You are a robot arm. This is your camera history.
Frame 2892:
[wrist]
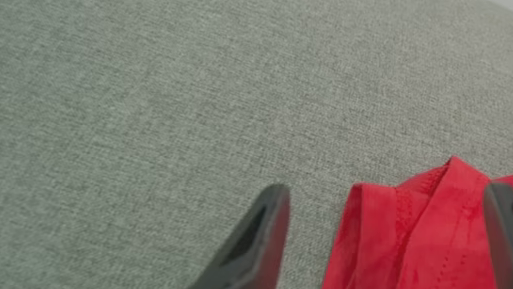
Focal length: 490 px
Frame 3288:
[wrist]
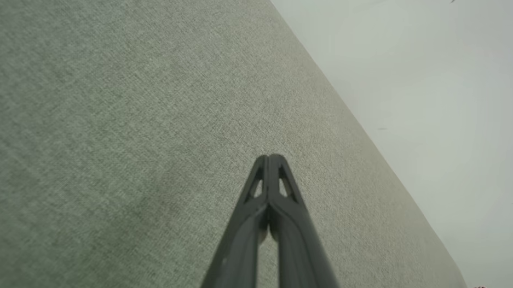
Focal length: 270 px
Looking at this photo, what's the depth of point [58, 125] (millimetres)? 113
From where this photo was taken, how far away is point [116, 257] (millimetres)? 111
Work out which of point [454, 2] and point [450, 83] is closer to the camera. point [454, 2]
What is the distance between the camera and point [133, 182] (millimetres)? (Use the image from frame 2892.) 164
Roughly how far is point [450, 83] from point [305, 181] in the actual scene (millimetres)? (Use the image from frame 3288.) 518
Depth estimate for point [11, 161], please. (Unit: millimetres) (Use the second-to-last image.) 162
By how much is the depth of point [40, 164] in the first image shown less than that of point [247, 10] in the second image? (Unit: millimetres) 115
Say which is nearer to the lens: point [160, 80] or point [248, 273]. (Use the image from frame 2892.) point [248, 273]
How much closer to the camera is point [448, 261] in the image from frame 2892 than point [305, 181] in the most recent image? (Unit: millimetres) 66
